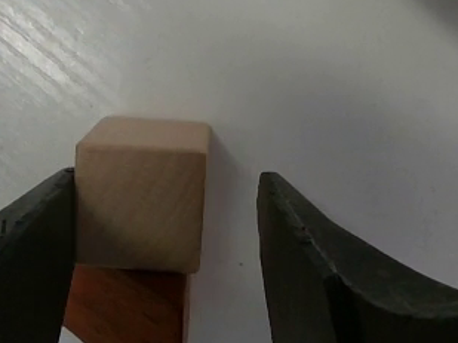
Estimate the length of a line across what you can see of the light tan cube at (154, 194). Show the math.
Actual span ≈ 2.9 cm
Edges: (76, 189), (203, 198)
Span in pixels = √((203 - 76)² + (198 - 189)²) = 127 px
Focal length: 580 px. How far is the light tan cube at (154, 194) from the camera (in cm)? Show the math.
Depth = focal length · actual span / span in pixels = 580 · 2.9 / 127 = 13.2 cm
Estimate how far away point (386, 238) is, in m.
0.161
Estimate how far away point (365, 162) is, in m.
0.158
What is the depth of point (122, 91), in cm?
15.8
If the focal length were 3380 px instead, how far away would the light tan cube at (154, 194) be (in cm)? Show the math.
Depth = focal length · actual span / span in pixels = 3380 · 2.9 / 127 = 77.2 cm
